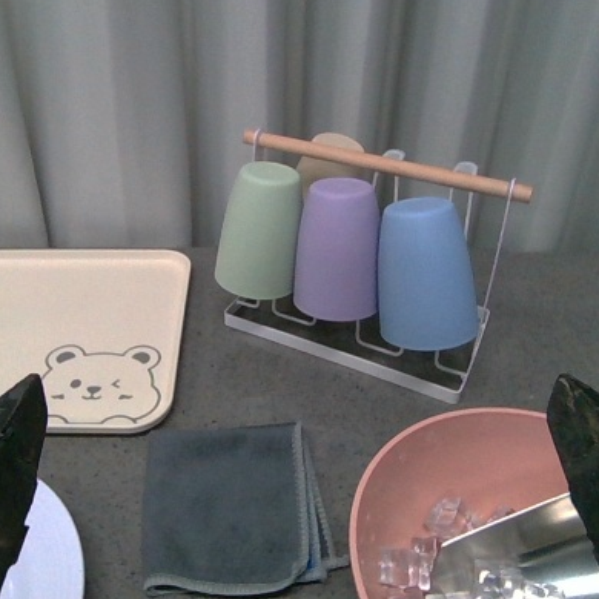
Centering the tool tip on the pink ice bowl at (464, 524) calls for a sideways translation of 13.2 cm to the right.
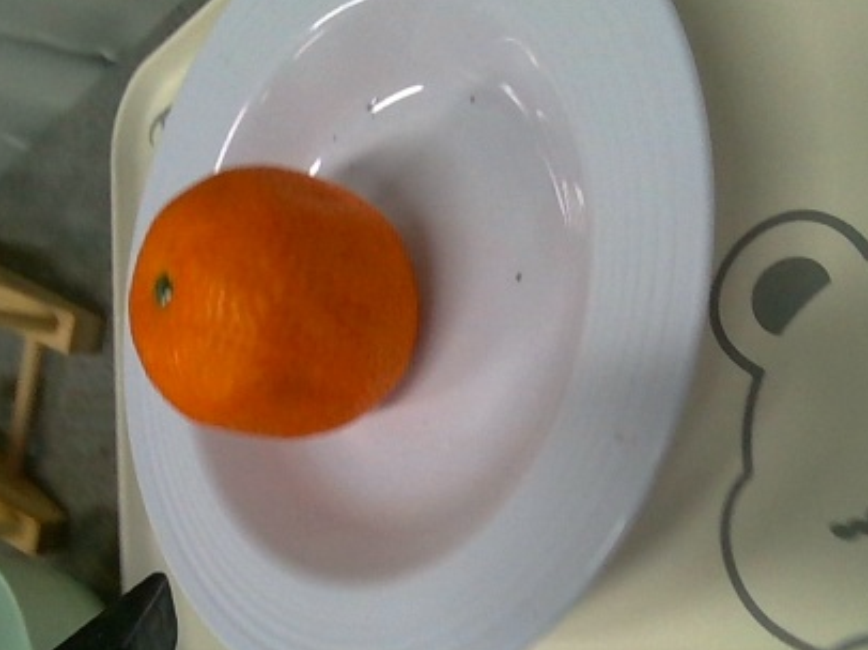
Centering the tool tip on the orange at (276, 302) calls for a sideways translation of 4.5 cm to the left.
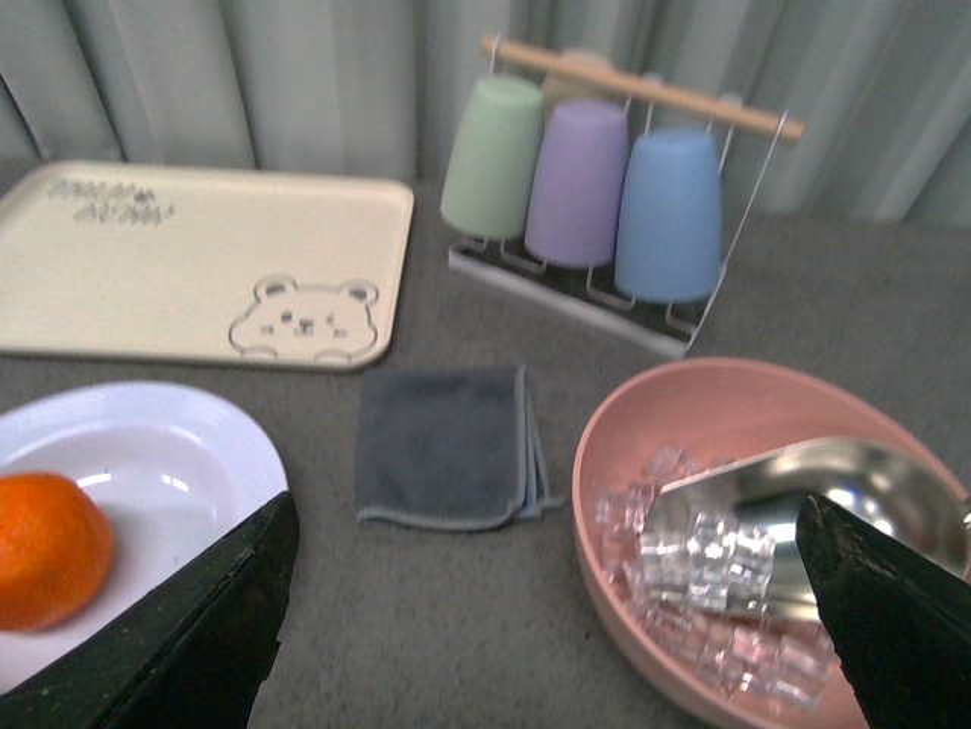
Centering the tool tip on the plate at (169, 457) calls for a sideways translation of 21.2 cm to the left.
